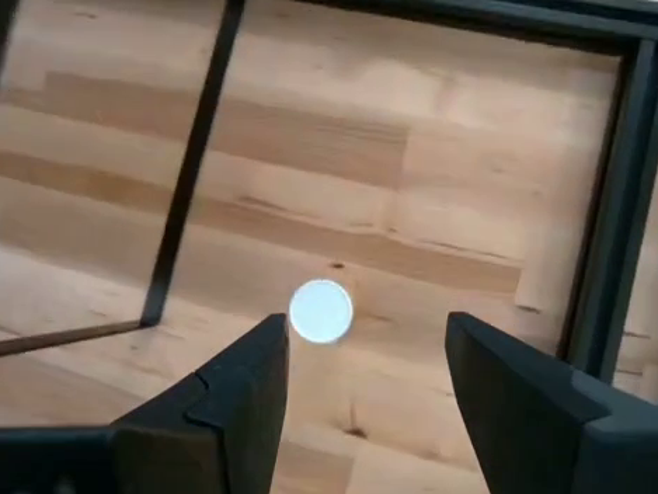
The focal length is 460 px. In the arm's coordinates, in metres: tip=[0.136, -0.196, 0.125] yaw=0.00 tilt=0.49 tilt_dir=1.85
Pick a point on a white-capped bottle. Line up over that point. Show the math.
White-capped bottle: pixel (321, 309)
Going straight down, the gripper lands at: (389, 315)
Offset right in the picture: about -0.026 m
Offset up in the picture: about 0.004 m
Picture right, in the arm's axes = (cos(yaw), sin(yaw)) = (cos(0.00), sin(0.00)) = (1.000, 0.000)
Picture up, in the arm's axes = (-sin(yaw), cos(yaw)) = (0.000, 1.000)
Move = offset right * picture right + offset up * picture up = -0.026 * (1.000, 0.000) + 0.004 * (0.000, 1.000) = (-0.026, 0.004) m
New position = tip + move = (0.136, -0.196) + (-0.026, 0.004) = (0.110, -0.192) m
Length of the move = sqrt((-0.026)^2 + 0.004^2) = 0.026 m
Already lined up (within 0.02 m)? 0.026 >= 0.02, so no
